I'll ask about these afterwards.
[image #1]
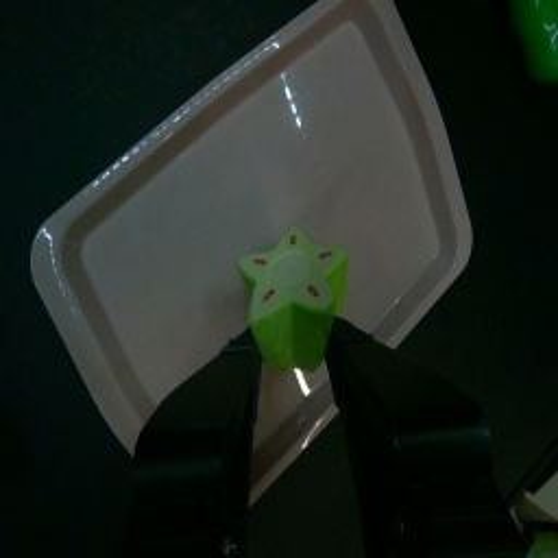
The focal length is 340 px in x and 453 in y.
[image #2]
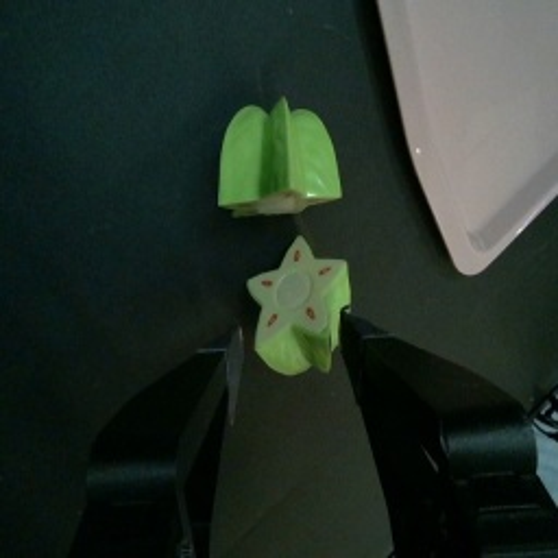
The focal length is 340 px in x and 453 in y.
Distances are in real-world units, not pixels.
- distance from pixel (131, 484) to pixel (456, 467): 7cm.
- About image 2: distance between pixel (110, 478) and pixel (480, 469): 8cm.
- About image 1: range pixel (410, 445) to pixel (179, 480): 5cm.
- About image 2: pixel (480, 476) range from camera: 7cm.
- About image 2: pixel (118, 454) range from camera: 7cm.
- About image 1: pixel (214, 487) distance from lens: 7cm.
